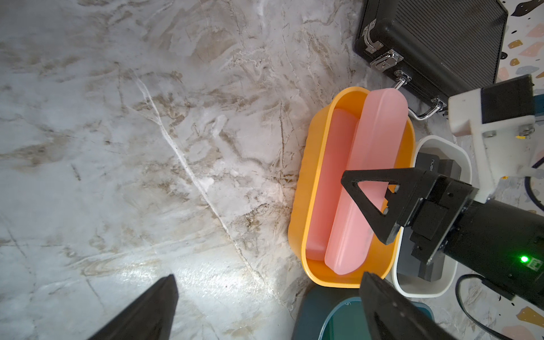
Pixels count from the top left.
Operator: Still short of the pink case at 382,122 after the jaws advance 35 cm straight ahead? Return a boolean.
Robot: false
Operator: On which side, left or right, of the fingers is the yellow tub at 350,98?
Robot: right
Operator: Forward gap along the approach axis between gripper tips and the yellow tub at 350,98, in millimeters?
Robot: 214
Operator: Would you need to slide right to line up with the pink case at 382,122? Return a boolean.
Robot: true
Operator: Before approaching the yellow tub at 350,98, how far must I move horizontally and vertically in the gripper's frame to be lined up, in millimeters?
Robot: right by 111 / up by 60
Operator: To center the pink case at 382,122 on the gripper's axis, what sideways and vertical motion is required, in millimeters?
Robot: right by 129 / up by 42
